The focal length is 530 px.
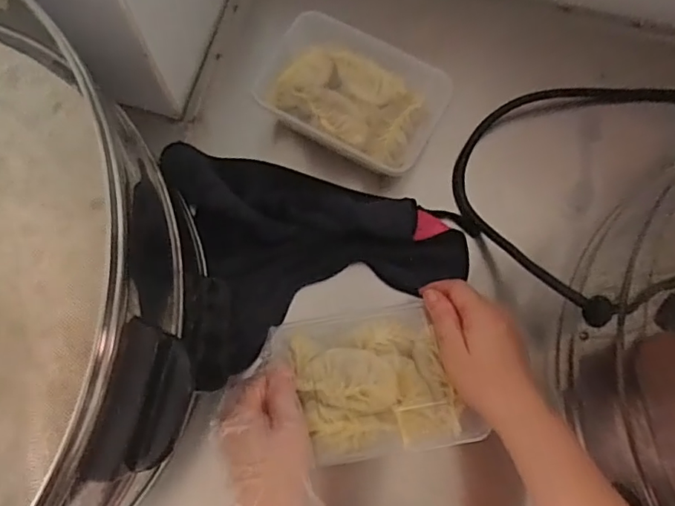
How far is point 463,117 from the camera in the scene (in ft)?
2.021

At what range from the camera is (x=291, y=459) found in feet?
1.219

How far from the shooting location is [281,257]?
497 mm

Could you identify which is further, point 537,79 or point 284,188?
point 537,79

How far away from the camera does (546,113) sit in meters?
0.551

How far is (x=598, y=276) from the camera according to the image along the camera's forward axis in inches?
19.25

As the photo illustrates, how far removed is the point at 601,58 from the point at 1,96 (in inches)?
23.02

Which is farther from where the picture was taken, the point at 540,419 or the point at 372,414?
the point at 372,414

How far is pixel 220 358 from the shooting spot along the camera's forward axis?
0.427 meters

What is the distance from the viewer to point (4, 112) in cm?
40.1

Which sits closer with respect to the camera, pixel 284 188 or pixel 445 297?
pixel 445 297

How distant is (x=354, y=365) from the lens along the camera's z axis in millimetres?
430

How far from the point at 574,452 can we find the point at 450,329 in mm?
116

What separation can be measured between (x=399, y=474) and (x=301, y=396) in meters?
0.566

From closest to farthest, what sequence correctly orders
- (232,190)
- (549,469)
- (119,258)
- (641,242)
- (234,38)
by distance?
1. (119,258)
2. (549,469)
3. (641,242)
4. (232,190)
5. (234,38)

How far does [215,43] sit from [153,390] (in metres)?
0.406

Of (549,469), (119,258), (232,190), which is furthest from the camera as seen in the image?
(232,190)

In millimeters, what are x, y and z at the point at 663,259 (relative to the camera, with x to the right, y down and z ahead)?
(222, 4, 383)

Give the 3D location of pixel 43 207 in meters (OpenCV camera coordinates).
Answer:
(-0.221, -0.034, 0.381)

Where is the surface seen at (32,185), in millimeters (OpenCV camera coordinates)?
(-231, -51, 385)

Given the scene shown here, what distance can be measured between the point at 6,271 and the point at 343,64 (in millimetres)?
342

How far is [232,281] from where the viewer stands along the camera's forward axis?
49.6cm

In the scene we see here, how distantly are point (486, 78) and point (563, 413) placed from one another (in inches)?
14.58
